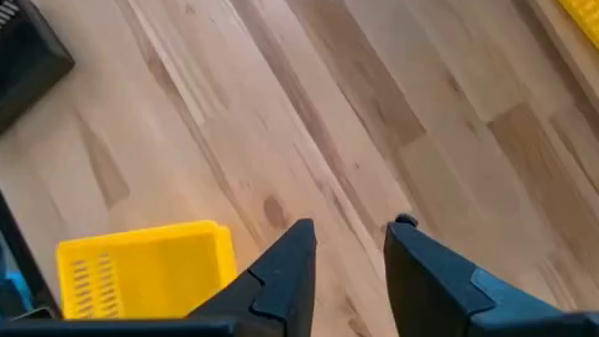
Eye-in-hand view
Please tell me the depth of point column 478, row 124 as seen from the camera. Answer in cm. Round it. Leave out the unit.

33

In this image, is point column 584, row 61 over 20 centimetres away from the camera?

yes

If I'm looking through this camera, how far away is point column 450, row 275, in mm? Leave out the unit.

71

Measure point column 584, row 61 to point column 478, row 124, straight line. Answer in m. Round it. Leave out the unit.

0.10

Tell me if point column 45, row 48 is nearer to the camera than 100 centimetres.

yes

